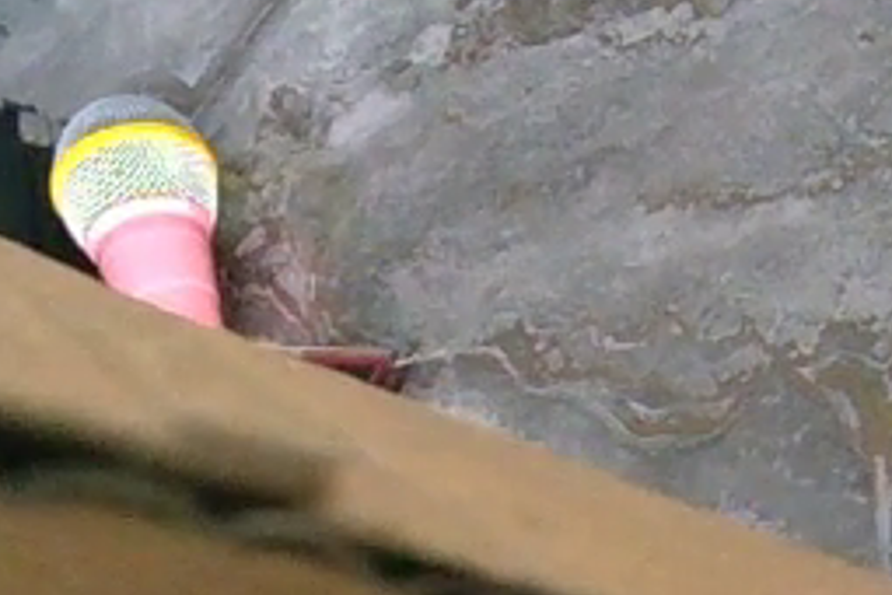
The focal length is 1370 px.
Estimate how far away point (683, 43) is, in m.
0.313
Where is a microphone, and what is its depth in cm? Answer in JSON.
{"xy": [138, 173], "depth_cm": 41.8}
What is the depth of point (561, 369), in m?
0.326
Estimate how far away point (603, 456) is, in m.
0.310
